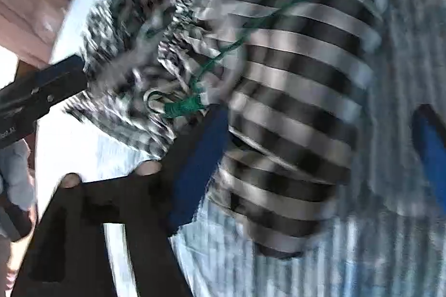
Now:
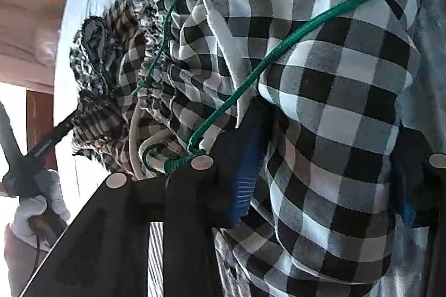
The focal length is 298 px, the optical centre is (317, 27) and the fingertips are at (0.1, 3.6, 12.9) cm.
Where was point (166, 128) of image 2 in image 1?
[172, 79]
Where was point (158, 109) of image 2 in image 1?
[172, 60]
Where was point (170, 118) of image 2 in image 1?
[180, 66]
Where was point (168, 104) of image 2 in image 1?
[181, 55]
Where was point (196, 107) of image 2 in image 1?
[199, 58]
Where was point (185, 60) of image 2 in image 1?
[206, 20]
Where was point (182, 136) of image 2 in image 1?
[185, 80]
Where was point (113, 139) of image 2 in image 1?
[116, 93]
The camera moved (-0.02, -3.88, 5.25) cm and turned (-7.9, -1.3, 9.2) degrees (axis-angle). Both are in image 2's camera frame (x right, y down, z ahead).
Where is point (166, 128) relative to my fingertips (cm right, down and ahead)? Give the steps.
Match in image 1: (172, 79)
Lens distortion: too large to triangulate
Depth by eye ≈ 16.3 cm
Right of the camera ≈ -9.6 cm
Down from the camera ≈ 6.5 cm
From the fingertips = (right, down, depth) - fingertips = (-9.6, 6.5, 16.3) - (0.1, 3.6, 12.9) = (-9.7, 2.9, 3.4) cm
Between the fingers? no
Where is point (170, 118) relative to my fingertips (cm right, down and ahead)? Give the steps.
Match in image 1: (180, 66)
Lens distortion: too large to triangulate
Depth by eye ≈ 15.5 cm
Right of the camera ≈ -8.7 cm
Down from the camera ≈ 5.4 cm
From the fingertips = (right, down, depth) - fingertips = (-8.7, 5.4, 15.5) - (0.1, 3.6, 12.9) = (-8.8, 1.8, 2.6) cm
Between the fingers? no
